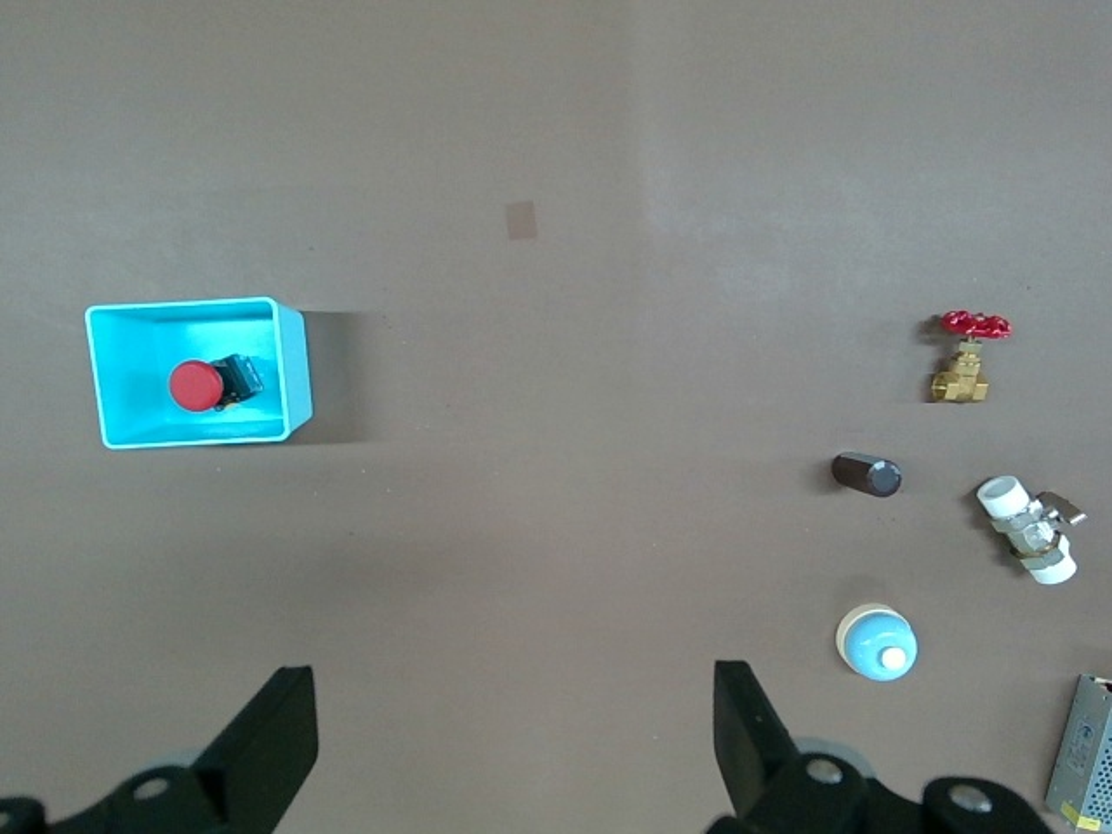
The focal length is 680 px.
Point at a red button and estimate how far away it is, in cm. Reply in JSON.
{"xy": [195, 381], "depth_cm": 49.8}
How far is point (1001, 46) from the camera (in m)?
0.539
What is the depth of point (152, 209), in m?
0.554
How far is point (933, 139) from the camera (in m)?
0.548
